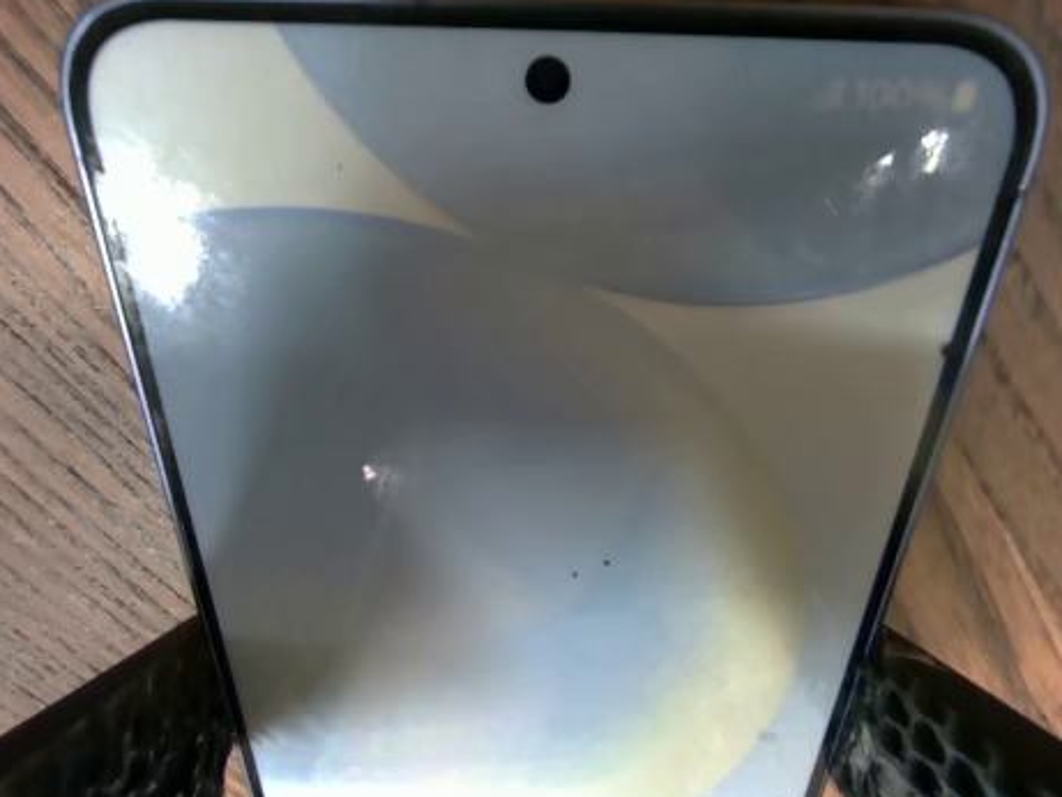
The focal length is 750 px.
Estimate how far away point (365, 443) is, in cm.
7.3
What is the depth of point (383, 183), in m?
0.061
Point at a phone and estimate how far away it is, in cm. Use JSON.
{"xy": [554, 254], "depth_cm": 6.4}
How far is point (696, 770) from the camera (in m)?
0.092
